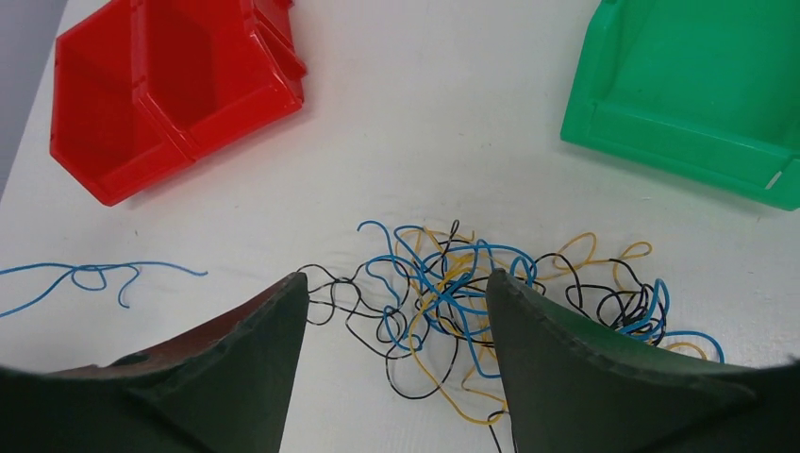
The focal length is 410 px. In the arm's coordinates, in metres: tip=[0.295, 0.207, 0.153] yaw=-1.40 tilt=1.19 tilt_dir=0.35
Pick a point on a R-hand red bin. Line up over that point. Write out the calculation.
R-hand red bin: at (181, 70)
Spot straight below the gripper: (480, 307)
Error right in the picture: about -0.262 m
Error up in the picture: about 0.226 m
Picture right, in the arm's axes = (cos(yaw), sin(yaw)) = (cos(-1.40), sin(-1.40)) = (0.170, -0.985)
Picture up, in the arm's axes = (-sin(yaw), cos(yaw)) = (0.985, 0.170)
Move = error right * picture right + error up * picture up = -0.262 * (0.170, -0.985) + 0.226 * (0.985, 0.170) = (0.178, 0.296) m
Target = tip + move = (0.295, 0.207) + (0.178, 0.296) = (0.473, 0.503) m
Length of the move = sqrt(0.178^2 + 0.296^2) = 0.345 m
Lined up to begin with (within 0.02 m)? 0.345 >= 0.02, so no
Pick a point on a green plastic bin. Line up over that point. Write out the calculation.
Green plastic bin: at (684, 106)
Spot straight below the gripper: (480, 307)
Error right in the picture: about 0.135 m
Error up in the picture: about 0.118 m
Picture right, in the arm's axes = (cos(yaw), sin(yaw)) = (cos(-1.40), sin(-1.40)) = (0.170, -0.985)
Picture up, in the arm's axes = (-sin(yaw), cos(yaw)) = (0.985, 0.170)
Move = error right * picture right + error up * picture up = 0.135 * (0.170, -0.985) + 0.118 * (0.985, 0.170) = (0.139, -0.113) m
Target = tip + move = (0.295, 0.207) + (0.139, -0.113) = (0.434, 0.094) m
Length of the move = sqrt(0.139^2 + (-0.113)^2) = 0.179 m
Lined up to begin with (within 0.02 m)? 0.179 >= 0.02, so no
